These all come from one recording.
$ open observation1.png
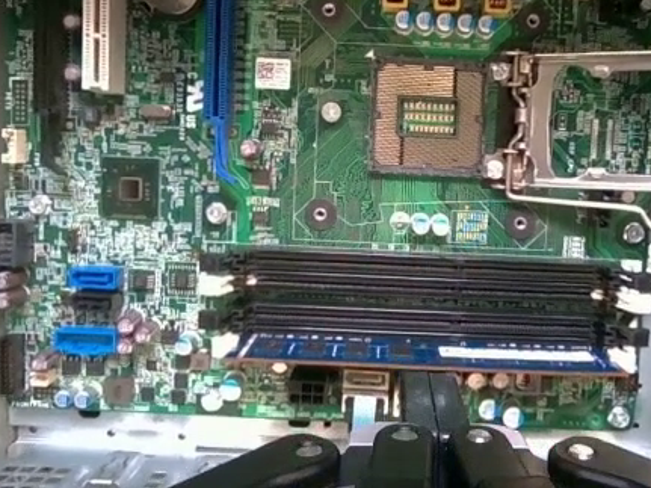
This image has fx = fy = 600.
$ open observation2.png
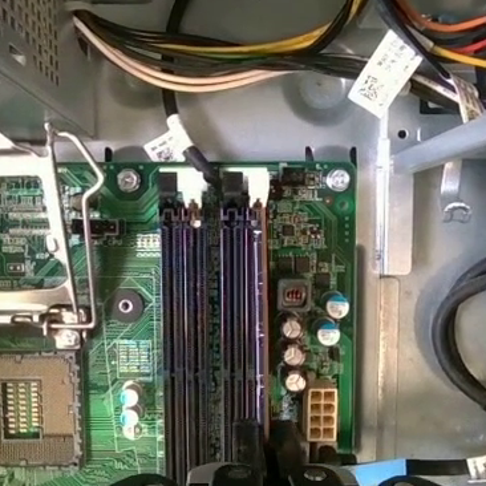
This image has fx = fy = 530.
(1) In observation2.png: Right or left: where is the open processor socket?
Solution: left
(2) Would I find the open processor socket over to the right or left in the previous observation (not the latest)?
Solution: right
